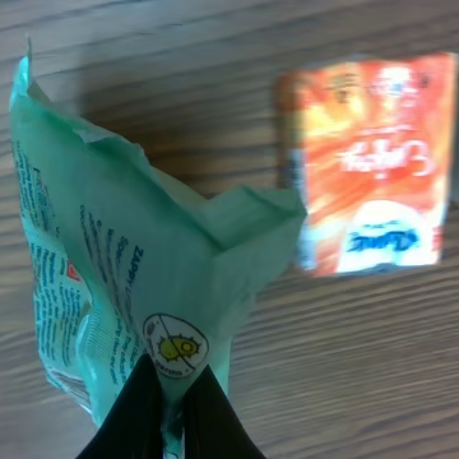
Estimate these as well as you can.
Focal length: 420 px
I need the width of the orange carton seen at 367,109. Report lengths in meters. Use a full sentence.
The estimated width of the orange carton seen at 367,109 is 0.054 m.

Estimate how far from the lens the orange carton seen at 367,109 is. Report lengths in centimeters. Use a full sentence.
From the lens, the orange carton seen at 367,109 is about 13.3 cm away.

